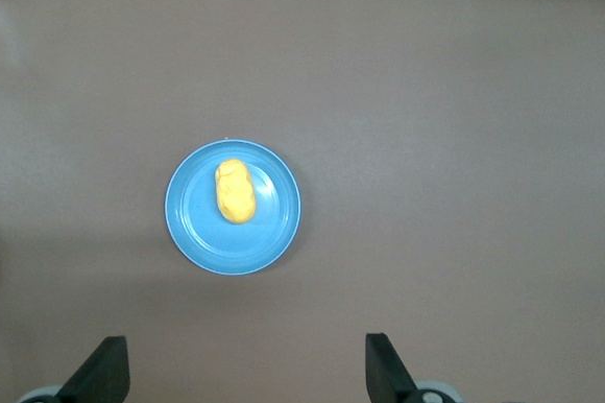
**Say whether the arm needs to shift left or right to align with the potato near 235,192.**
Left

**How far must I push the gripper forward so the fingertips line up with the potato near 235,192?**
40.9 cm

